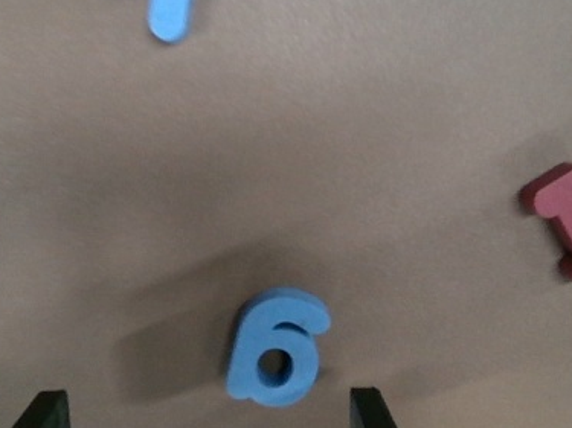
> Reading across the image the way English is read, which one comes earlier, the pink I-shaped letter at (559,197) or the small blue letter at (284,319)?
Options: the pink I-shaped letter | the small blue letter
the small blue letter
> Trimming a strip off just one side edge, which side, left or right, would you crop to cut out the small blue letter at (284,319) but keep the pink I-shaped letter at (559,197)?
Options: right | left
left
